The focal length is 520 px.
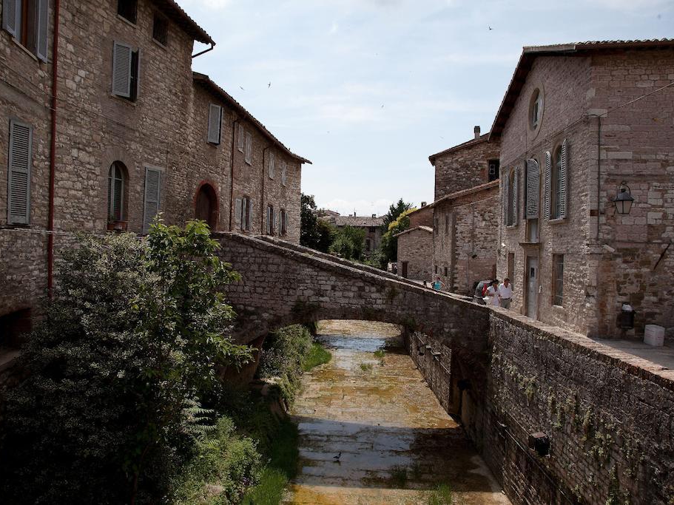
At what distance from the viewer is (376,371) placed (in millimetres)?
21774

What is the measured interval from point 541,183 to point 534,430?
25.9 ft

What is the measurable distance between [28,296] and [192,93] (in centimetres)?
849

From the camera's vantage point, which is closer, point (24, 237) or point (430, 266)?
point (24, 237)

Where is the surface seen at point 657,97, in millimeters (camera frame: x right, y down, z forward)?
(7330, -3557, 12102)

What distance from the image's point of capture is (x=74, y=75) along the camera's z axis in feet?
32.1

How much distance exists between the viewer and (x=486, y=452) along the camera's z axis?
1274 centimetres

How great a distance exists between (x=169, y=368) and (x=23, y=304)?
9.00ft

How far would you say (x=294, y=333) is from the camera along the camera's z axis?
21.8 metres

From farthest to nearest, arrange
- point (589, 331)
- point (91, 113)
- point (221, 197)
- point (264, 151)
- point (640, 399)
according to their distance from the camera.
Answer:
point (264, 151), point (221, 197), point (589, 331), point (91, 113), point (640, 399)

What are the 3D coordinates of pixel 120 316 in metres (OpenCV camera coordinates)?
(-3.36, 1.00, 8.00)

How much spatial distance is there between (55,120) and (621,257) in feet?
40.0

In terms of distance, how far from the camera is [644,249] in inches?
481

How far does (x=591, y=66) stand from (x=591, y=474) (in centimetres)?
913

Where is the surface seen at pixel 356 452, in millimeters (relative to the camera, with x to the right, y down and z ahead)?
(505, 5096, 13318)

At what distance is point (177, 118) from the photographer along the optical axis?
553 inches

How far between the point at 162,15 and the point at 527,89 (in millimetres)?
10898

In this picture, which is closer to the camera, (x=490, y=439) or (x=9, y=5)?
(x=9, y=5)

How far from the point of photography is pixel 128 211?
11.8 meters

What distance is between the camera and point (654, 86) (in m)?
12.1

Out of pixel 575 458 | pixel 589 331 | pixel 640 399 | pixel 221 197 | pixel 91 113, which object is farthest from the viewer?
pixel 221 197

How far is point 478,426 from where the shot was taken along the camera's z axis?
1343 centimetres

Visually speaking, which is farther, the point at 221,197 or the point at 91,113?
the point at 221,197
